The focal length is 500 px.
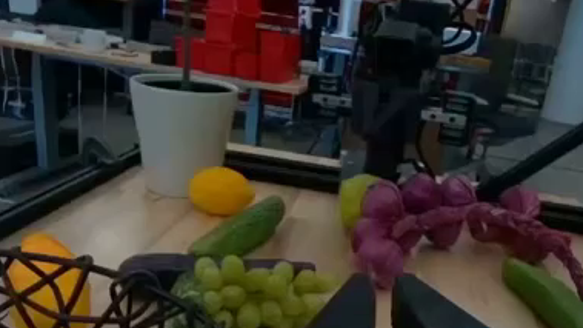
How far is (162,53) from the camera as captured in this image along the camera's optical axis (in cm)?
255.2

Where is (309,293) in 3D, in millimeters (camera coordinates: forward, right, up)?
(402, 15, -106)

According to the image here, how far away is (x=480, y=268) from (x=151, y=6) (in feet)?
14.312

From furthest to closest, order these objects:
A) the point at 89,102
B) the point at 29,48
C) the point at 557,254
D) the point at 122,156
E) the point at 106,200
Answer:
the point at 89,102 → the point at 29,48 → the point at 122,156 → the point at 106,200 → the point at 557,254

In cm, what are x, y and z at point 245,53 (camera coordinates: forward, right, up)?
(225.6, -19.3, 47.5)

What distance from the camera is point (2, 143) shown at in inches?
111.58

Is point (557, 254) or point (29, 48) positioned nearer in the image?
point (557, 254)

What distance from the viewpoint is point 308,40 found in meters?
2.499

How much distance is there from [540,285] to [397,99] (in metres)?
0.236

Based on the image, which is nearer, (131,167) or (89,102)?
(131,167)

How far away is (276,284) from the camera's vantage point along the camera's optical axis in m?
0.387

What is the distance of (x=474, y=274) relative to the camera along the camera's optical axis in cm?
52.6

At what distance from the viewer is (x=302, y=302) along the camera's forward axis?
0.390 m

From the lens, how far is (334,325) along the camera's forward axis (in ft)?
0.250

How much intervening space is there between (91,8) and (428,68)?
4.425 metres

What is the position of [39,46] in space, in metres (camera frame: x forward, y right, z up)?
(2.425, -1.126, 0.517)

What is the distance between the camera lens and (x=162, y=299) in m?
0.240

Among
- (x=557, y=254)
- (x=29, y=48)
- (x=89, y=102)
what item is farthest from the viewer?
(x=89, y=102)

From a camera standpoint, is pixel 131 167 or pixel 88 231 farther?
pixel 131 167

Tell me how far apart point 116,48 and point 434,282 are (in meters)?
2.496

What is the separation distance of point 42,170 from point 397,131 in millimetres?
2879

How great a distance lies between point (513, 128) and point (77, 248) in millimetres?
3757

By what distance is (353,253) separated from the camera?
552 millimetres
